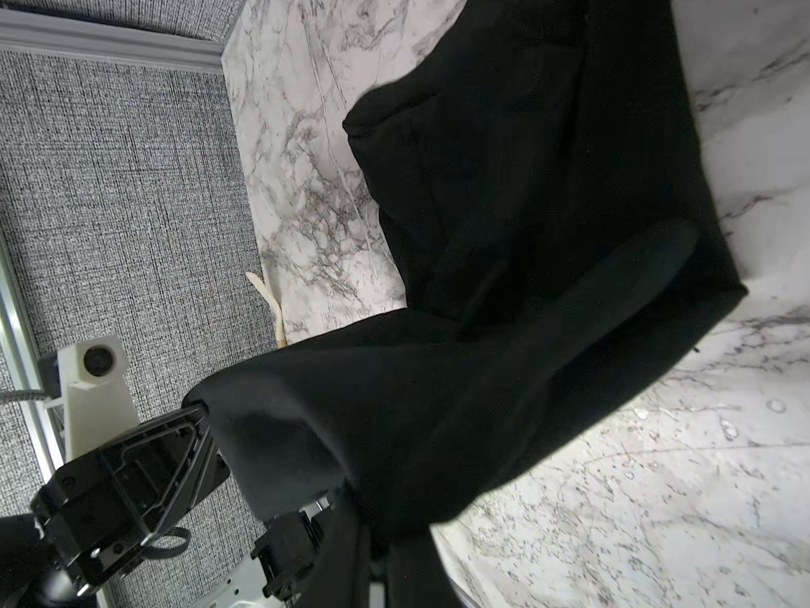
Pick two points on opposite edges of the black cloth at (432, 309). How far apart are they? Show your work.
Physical span ≈ 25.9 cm
Opposite edges: (243, 490), (681, 73)
Apparent span = √((681 - 243)² + (490 - 73)²) = 605 px
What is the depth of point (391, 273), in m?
0.36
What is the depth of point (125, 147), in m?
0.63
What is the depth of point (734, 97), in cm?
14.5
